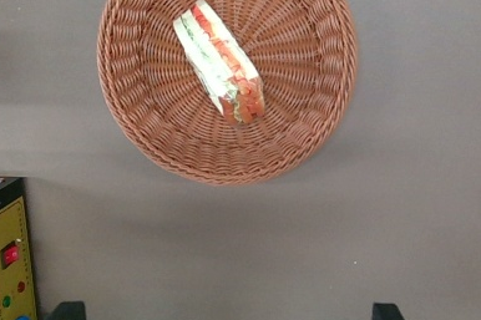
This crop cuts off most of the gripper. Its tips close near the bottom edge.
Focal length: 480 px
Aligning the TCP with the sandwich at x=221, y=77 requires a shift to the left.
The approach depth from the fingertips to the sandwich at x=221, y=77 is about 33.4 cm.
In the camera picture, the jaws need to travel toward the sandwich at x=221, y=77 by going up.
